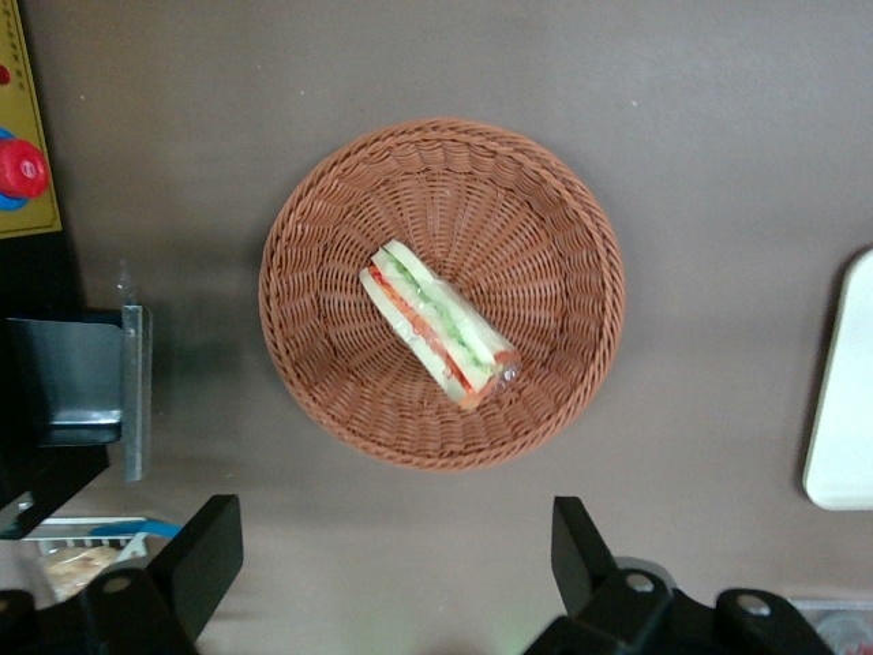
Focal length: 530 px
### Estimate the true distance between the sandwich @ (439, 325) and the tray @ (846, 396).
About 40.2 cm.

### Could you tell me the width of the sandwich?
About 5.4 cm.

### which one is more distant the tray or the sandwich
The tray.

